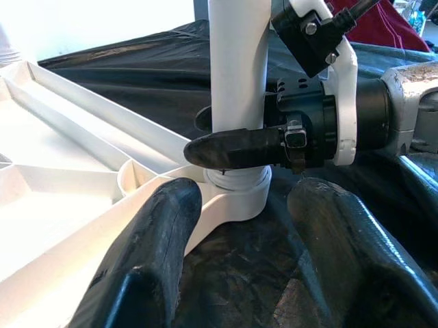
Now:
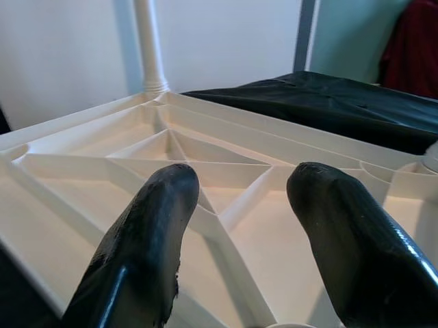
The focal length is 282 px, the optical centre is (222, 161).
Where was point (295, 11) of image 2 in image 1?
out of view
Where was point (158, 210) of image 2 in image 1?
on the gripper
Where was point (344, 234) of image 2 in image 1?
on the gripper
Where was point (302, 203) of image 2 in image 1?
on the gripper
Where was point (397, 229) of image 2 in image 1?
on the gripper
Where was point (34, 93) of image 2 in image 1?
out of view
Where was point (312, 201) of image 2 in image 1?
on the gripper
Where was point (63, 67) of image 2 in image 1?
out of view
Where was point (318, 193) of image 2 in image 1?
on the gripper
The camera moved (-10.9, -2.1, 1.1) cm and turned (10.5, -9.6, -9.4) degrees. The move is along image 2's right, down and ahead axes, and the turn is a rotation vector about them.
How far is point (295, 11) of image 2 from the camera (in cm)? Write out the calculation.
Same point in image 1: out of view, so can't triangulate
Depth ≈ 83.4 cm
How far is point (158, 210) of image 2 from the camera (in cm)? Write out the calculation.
Same point in image 1: it moves with the camera, so can't triangulate
Depth ≈ 6.8 cm
